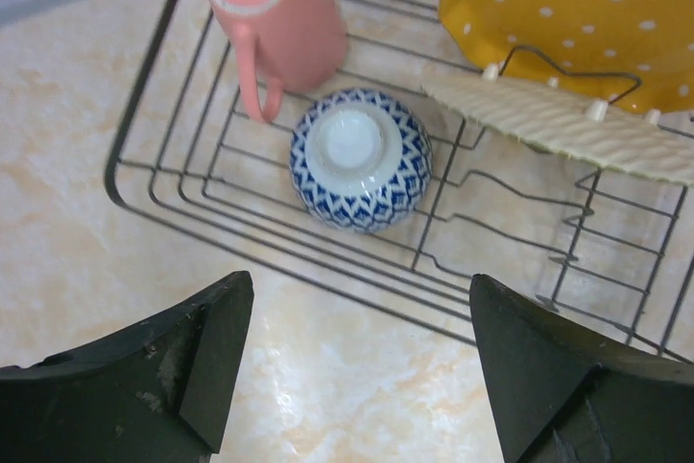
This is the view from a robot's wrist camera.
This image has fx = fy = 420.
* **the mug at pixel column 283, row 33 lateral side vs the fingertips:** Left
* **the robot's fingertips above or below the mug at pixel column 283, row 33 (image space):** Below
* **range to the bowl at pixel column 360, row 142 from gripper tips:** 6.2 inches
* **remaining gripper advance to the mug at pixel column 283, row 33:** 7.5 inches
